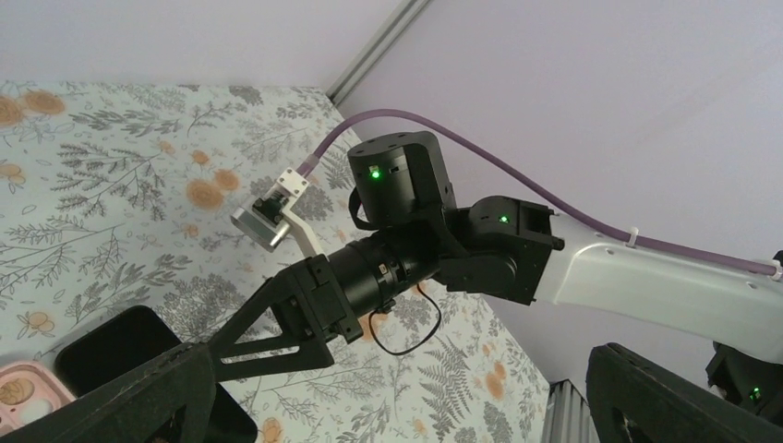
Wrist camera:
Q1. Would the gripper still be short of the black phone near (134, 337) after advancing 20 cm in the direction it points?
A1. No

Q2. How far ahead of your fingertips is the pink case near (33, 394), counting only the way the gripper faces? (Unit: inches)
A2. About 4.2 in

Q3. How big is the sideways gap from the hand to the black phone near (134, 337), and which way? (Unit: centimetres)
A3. Left: 20.2 cm

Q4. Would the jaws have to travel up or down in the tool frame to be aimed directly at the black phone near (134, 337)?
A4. Down

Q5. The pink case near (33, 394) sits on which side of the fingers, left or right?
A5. Left

